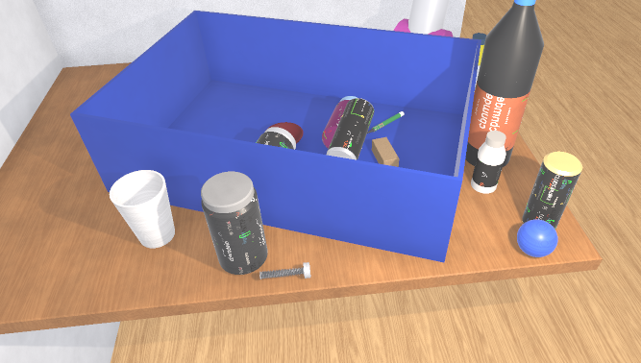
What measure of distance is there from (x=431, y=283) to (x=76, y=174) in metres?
0.677

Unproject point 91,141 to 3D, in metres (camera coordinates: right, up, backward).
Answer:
(-0.371, 0.065, -0.775)

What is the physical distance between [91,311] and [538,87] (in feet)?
7.126

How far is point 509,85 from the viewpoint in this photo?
73.9 centimetres

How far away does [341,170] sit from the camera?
2.127ft

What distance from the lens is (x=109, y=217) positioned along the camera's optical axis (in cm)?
81.4

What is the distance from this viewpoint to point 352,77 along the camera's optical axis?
100.4 cm

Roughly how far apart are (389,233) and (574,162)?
0.283 meters

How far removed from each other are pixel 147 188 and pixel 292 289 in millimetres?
283

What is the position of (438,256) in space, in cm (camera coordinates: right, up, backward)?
(17.9, -11.4, -70.7)

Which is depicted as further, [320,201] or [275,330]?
[275,330]

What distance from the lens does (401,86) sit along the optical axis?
98.3 centimetres

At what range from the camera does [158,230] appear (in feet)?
2.406

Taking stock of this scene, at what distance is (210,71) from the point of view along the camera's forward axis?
43.77 inches

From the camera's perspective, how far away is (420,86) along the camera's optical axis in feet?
3.181

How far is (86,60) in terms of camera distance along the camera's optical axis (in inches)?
47.43

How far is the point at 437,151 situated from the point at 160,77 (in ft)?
1.846

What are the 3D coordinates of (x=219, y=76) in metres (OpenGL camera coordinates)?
(-0.236, 0.247, -1.114)

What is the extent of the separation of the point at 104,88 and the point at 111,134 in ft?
0.335
